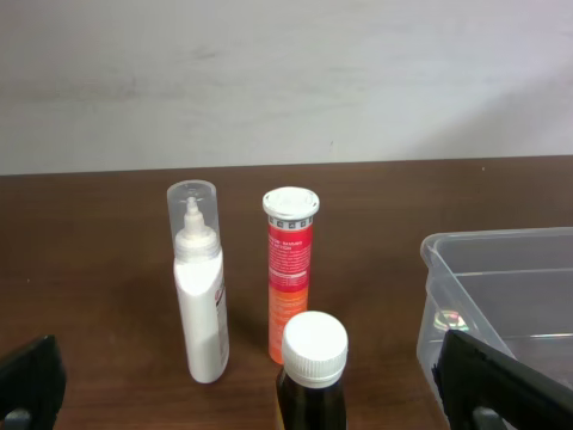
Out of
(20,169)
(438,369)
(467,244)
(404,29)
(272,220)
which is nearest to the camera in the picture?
(438,369)

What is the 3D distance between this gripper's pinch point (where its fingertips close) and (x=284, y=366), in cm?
9.5

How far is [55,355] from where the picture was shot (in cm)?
8.8

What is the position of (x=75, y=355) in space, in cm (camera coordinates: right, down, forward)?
(-17.0, 11.3, 29.6)

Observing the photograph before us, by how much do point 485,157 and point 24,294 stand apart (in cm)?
67.8

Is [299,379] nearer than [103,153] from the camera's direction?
Yes

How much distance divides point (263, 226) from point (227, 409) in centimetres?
24.0

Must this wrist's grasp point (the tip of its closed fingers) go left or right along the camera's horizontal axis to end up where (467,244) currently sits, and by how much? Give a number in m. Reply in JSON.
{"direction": "right", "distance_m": 0.132}

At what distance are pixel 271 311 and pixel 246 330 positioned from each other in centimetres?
6.0

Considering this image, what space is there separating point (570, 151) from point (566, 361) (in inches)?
19.33

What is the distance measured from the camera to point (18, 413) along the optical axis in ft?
0.246

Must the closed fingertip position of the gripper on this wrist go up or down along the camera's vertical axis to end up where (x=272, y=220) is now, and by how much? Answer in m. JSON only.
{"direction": "up", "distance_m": 0.031}

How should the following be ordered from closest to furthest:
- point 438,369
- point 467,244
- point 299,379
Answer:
point 438,369, point 299,379, point 467,244

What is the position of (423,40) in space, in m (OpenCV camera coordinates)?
(0.190, -0.246, 0.560)

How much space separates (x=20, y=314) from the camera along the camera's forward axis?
33.3 cm

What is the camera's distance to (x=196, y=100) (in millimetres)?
566

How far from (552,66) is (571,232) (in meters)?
0.435

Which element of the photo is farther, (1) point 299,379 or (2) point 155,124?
(2) point 155,124

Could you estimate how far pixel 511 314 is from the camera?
312 mm

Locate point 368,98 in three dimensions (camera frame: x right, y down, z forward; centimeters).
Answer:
(12.1, -17.4, 59.2)

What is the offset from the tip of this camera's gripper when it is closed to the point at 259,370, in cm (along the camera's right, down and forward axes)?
(-1.2, 8.4, 19.7)

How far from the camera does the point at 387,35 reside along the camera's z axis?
0.551m

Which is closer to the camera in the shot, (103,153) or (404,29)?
(404,29)

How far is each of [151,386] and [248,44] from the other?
449 mm

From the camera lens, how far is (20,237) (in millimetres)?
439

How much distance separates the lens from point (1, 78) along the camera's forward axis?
1.701 feet

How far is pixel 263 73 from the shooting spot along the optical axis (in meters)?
0.557
